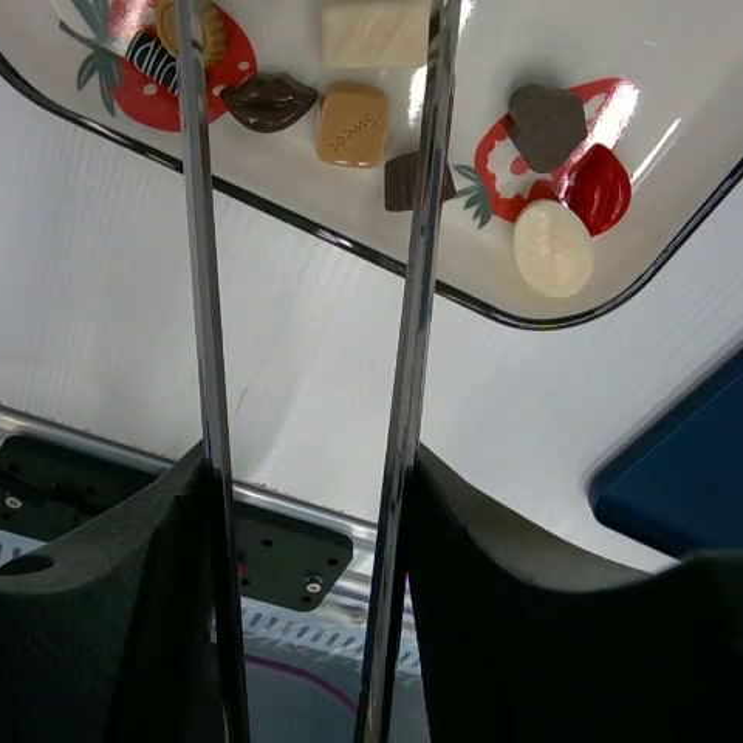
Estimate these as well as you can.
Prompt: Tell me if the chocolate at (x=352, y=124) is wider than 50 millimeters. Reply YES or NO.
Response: NO

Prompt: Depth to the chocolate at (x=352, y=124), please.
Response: It's 8.1 inches away.

